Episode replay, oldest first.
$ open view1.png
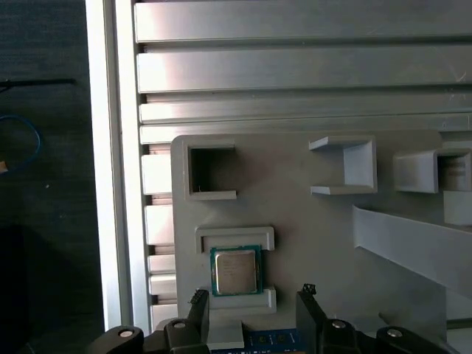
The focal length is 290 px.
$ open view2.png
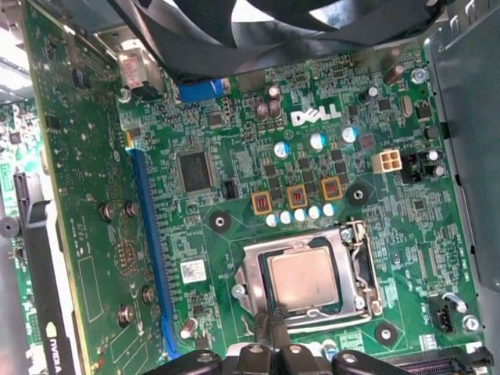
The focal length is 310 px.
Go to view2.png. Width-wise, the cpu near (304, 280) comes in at 0.033 m.
